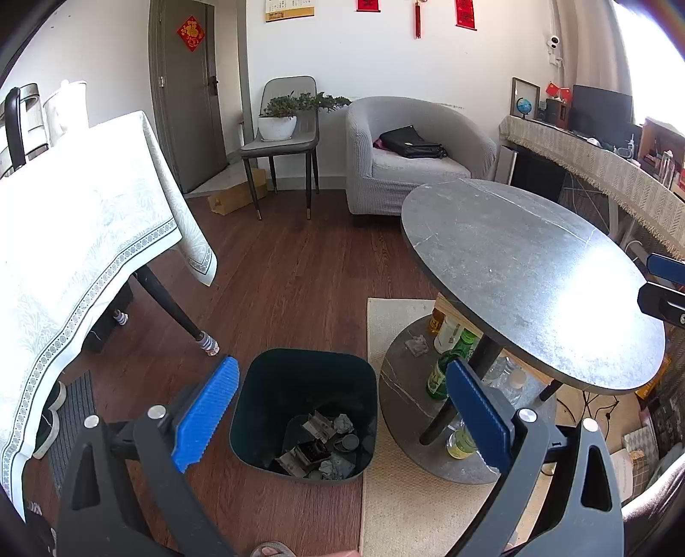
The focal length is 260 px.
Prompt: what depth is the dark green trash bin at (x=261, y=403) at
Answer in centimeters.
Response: 47.1 cm

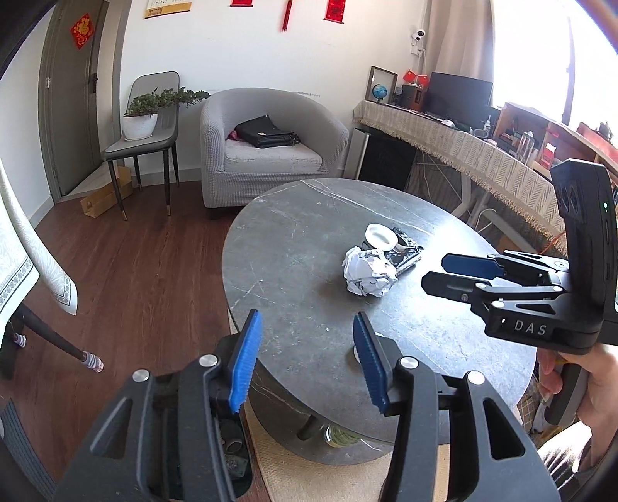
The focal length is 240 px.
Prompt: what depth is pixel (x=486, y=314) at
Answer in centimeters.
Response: 10.2 cm

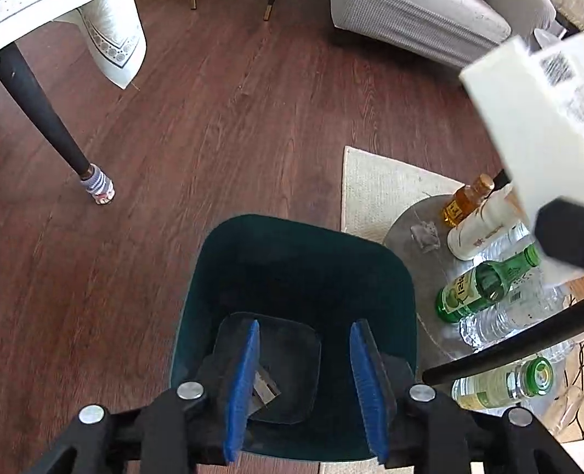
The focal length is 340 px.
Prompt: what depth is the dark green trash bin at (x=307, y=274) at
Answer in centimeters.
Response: 43.3 cm

